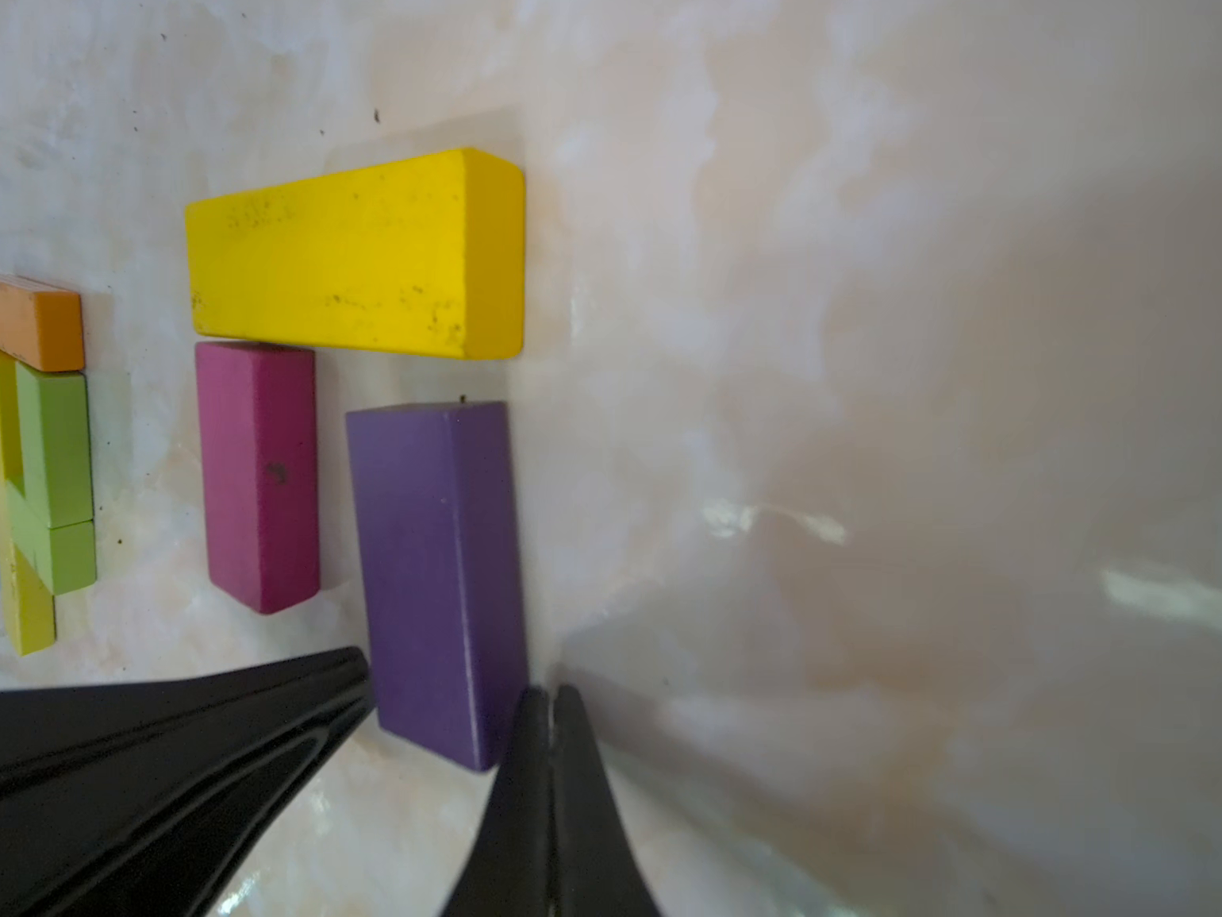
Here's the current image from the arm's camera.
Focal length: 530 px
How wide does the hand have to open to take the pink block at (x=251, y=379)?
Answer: Around 1.2in
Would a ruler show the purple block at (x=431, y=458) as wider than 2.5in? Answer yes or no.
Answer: No
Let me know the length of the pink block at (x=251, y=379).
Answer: Around 2.4in
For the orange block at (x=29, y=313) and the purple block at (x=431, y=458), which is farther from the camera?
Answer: The orange block
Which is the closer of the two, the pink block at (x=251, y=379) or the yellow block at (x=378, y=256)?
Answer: The yellow block
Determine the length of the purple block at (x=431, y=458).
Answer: Around 2.3in
